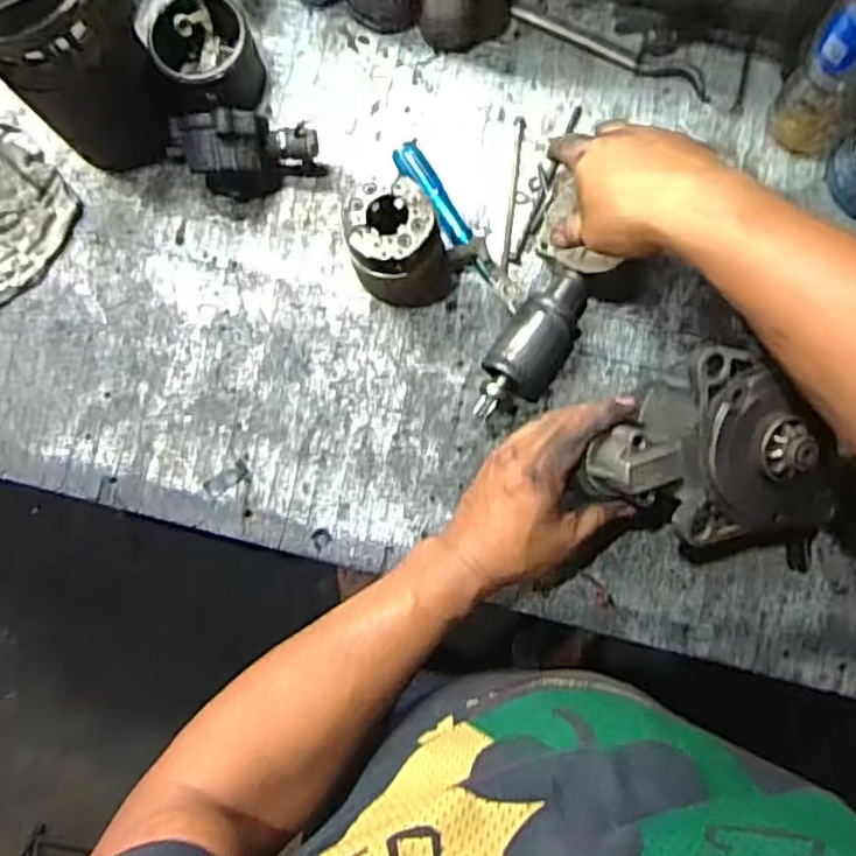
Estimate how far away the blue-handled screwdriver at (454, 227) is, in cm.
66.3
